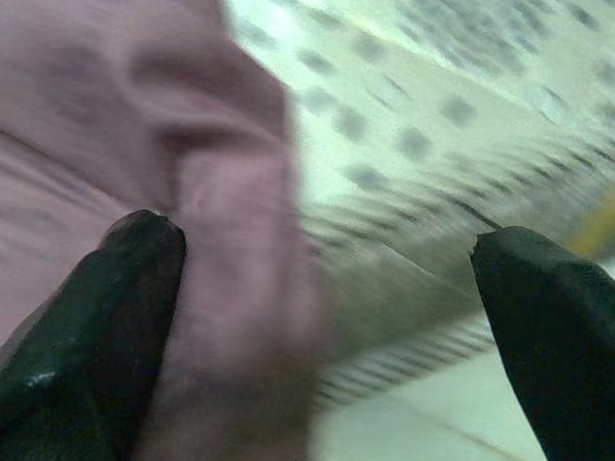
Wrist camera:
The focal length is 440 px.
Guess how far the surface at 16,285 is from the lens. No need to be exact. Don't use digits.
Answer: Ninety-three millimetres.
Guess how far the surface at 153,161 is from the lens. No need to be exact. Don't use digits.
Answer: Ninety-six millimetres.
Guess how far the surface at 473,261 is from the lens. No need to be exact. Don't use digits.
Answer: One hundred six millimetres.
